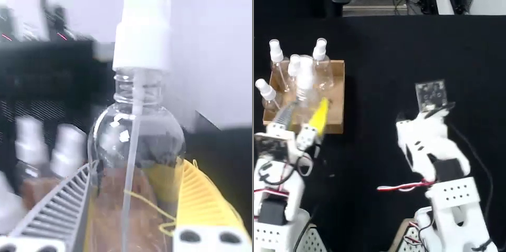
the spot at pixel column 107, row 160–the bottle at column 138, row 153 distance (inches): 0.5
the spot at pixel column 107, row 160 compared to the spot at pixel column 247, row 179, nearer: spot at pixel column 107, row 160
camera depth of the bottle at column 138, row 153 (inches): 3.6
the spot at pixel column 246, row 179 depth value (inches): 16.4
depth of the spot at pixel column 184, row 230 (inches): 3.0
